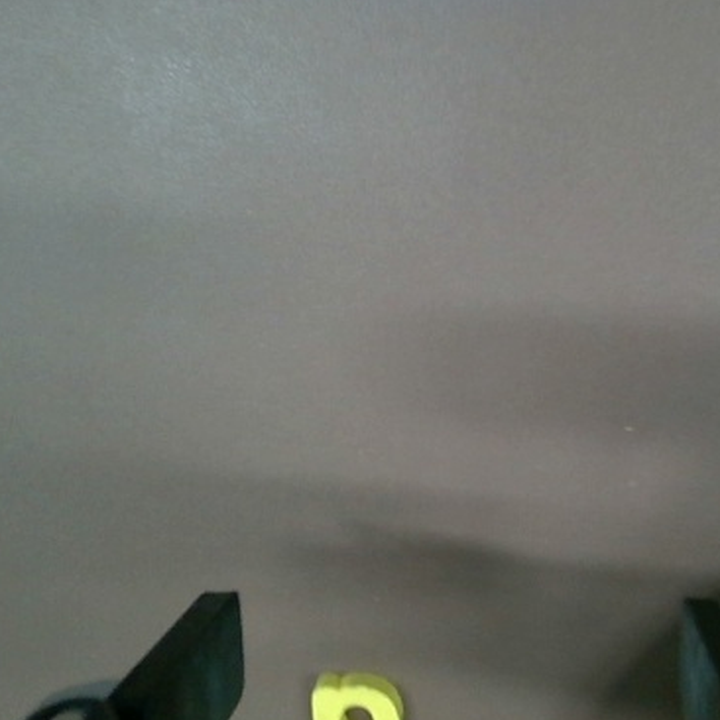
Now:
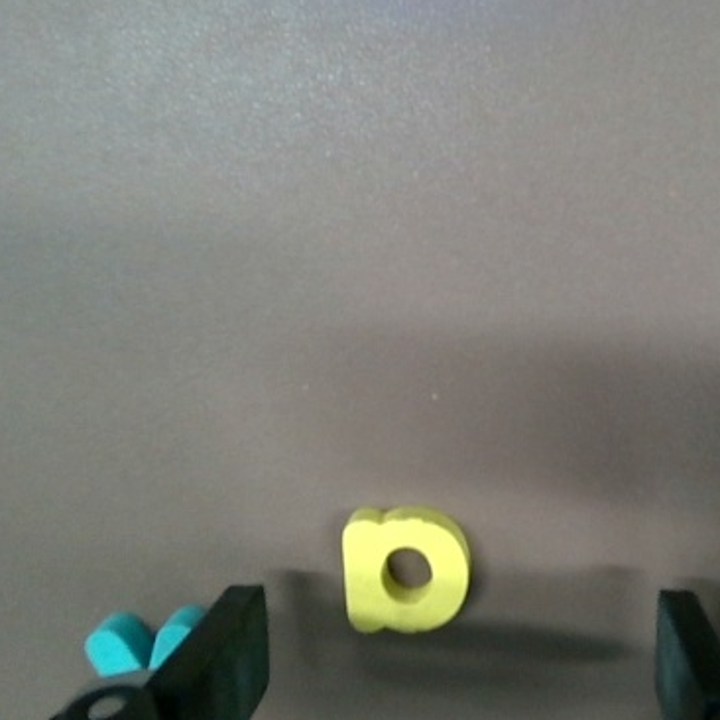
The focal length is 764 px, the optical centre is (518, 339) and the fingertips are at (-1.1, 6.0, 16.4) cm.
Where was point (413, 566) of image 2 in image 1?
[362, 714]
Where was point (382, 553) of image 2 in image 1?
[340, 709]
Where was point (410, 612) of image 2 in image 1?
out of view
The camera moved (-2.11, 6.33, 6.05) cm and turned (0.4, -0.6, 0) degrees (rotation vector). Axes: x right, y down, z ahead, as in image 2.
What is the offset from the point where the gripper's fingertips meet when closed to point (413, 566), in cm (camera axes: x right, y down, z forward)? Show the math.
Match in image 1: (362, 714)
Lens distortion: small
With the camera's turn undone = (362, 714) rotated by (-0.4, 0.6, 0) degrees = (370, 720)
Shift in y = 720 - 566 = 154 px
Pixels from centre = 720 - 339 = 381 px
Depth = (focal length · move down - pixels from centre · move ahead) / shift = (764 · 6.33 - 381 · 6.05) / 154 = (4836.12 - 2305.05) / 154 = 2531.07 / 154 = 16.4 cm
Right of the camera = (x - centre x) · depth / focal length = (413 - 518) · 16.4 / 764 = -2.3 cm
Down from the camera = (y - centre y) · depth / focal length = (566 - 339) · 16.4 / 764 = 4.9 cm
From the fingertips = (right, down, depth) - fingertips = (-2.3, 4.9, 16.4) - (-1.1, 6.0, 16.4) = (-1.2, -1.1, 0.0) cm
Would closing now pinch that exact spot? maybe
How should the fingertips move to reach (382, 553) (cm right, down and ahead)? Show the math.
Match in image 1: (340, 709)
Lens distortion: small
With the camera's turn undone = (340, 709) rotated by (-0.4, 0.6, 0) degrees = (348, 715)
Shift in y = 715 - 553 = 162 px
Pixels from centre = 715 - 339 = 376 px
Depth = (focal length · move down - pixels from centre · move ahead) / shift = (764 · 6.33 - 376 · 6.05) / 162 = (4836.12 - 2274.8) / 162 = 2561.32 / 162 = 15.8 cm
Right of the camera = (x - centre x) · depth / focal length = (382 - 518) · 15.8 / 764 = -2.8 cm
Down from the camera = (y - centre y) · depth / focal length = (553 - 339) · 15.8 / 764 = 4.4 cm
From the fingertips = (right, down, depth) - fingertips = (-2.8, 4.4, 15.8) - (-1.1, 6.0, 16.4) = (-1.7, -1.6, -0.6) cm
Would closing now pinch that exact spot? maybe
